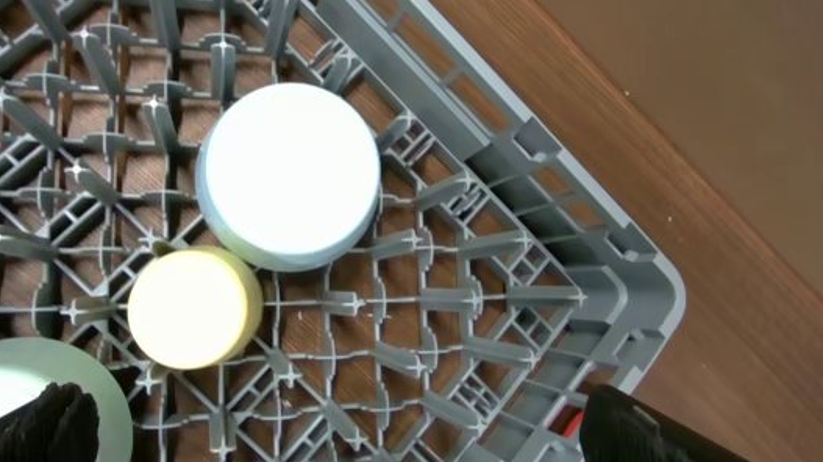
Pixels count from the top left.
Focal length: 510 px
is the gripper more than 1.9 centimetres off target relative to the mint bowl at [289, 174]?
Answer: Yes.
Compared with the yellow cup at [197, 309], is the gripper farther left?
Answer: No.
In the picture, does the path from the yellow cup at [197, 309] to the mint bowl at [289, 174] go down or up?
Answer: Up.
